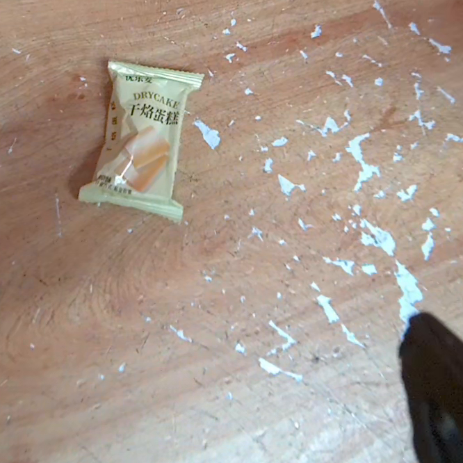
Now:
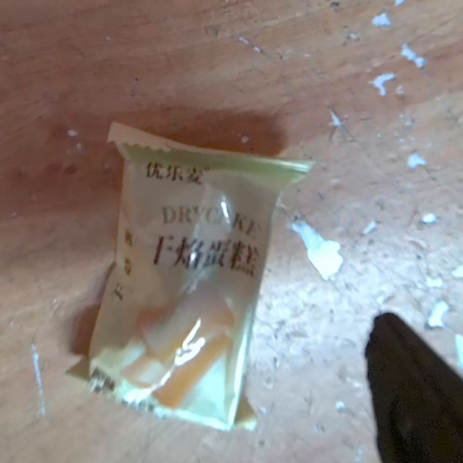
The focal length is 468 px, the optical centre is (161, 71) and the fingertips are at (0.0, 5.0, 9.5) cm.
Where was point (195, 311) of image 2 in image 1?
[151, 140]
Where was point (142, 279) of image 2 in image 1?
[125, 124]
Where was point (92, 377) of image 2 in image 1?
[98, 179]
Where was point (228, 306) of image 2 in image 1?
[166, 142]
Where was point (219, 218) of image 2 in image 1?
[160, 98]
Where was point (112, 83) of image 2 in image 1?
[104, 55]
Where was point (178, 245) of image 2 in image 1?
[142, 107]
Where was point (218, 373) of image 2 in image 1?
[163, 174]
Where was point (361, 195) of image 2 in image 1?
[226, 107]
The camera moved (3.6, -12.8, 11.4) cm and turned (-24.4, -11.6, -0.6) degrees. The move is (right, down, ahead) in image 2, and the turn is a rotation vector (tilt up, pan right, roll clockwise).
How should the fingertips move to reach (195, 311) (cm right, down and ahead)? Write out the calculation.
Match in image 1: (151, 140)
Lens distortion: small
Without the rotation = (151, 140) rotated by (24.4, 11.6, 0.6) degrees = (250, -64)
Disparity in y = -64 - 311 = -375 px
Pixels from centre = -64 - 71 = -135 px
Depth = (focal length * move down - pixels from centre * move ahead) / disparity = (468 * (-12.8) - (-135) * 11.4) / (-375) = (-5990.4 - (-1539)) / (-375) = -4451.4 / (-375) = 11.9 cm
Right of the camera ≈ 0.8 cm
Down from the camera ≈ 5.7 cm
Offset = (right, down, depth) - fingertips = (0.8, 5.7, 11.9) - (0.0, 5.0, 9.5) = (0.8, 0.7, 2.4) cm
If I closed now, would that point be between the fingertips? no
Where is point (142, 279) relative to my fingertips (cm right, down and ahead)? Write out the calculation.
Match in image 1: (125, 124)
Lens distortion: small
Without the rotation = (125, 124) rotated by (24.4, 11.6, 0.6) degrees = (223, -81)
Disparity in y = -81 - 279 = -360 px
Pixels from centre = -81 - 71 = -152 px
Depth = (focal length * move down - pixels from centre * move ahead) / disparity = (468 * (-12.8) - (-152) * 11.4) / (-360) = (-5990.4 - (-1732.8)) / (-360) = -4257.6 / (-360) = 11.8 cm
Right of the camera ≈ -0.5 cm
Down from the camera ≈ 4.9 cm
Offset = (right, down, depth) - fingertips = (-0.5, 4.9, 11.8) - (0.0, 5.0, 9.5) = (-0.5, -0.1, 2.3) cm
If I closed now, would that point be between the fingertips? no
